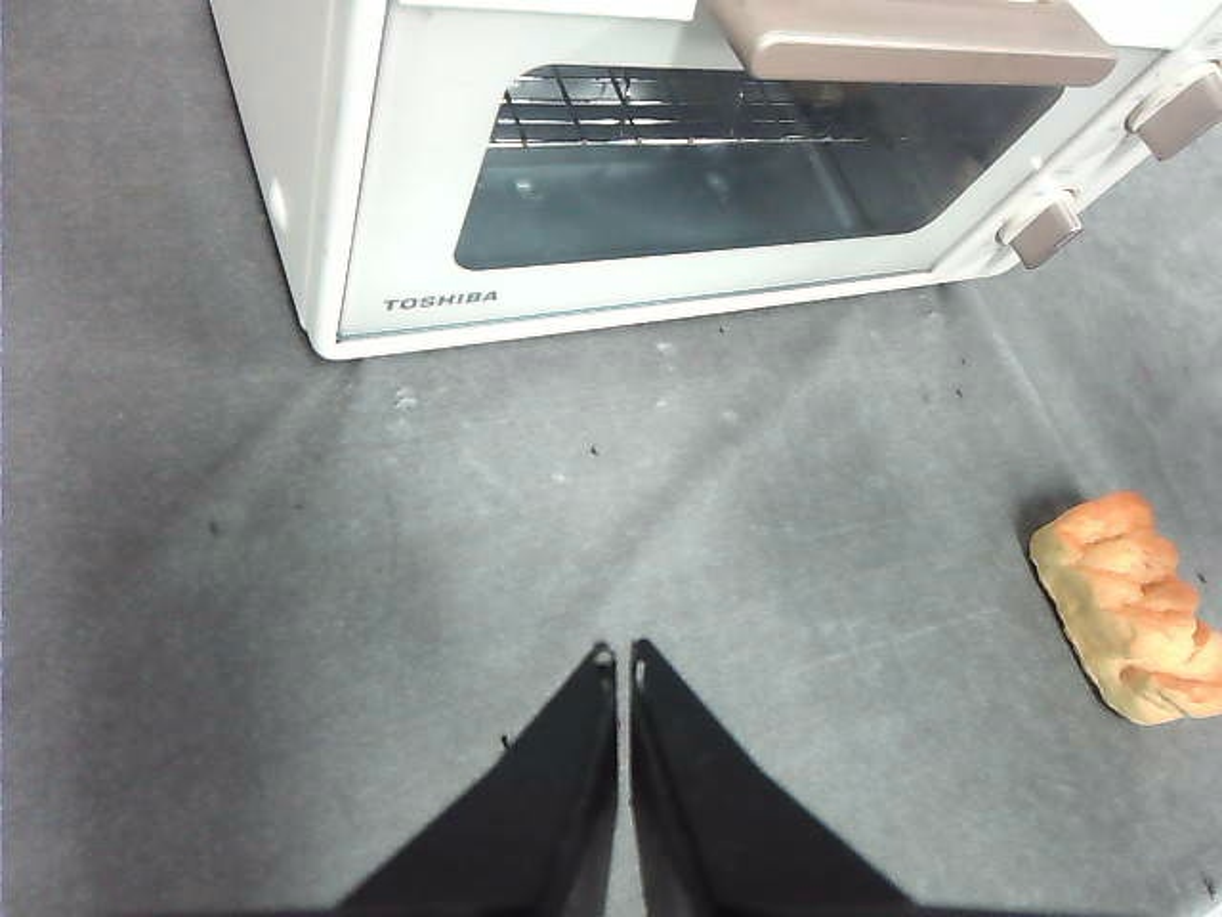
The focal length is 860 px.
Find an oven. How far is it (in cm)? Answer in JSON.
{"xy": [804, 191], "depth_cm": 45.6}
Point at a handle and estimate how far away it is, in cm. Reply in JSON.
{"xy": [982, 42], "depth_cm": 23.2}
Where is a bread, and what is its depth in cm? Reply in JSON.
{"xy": [1104, 568], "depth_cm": 39.5}
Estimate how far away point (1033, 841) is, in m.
0.36
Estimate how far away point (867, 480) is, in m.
0.41
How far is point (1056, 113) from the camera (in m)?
0.34
